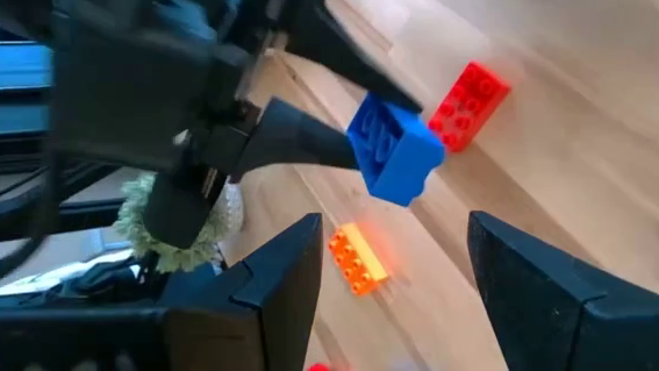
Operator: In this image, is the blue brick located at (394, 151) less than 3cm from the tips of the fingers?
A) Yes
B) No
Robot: B
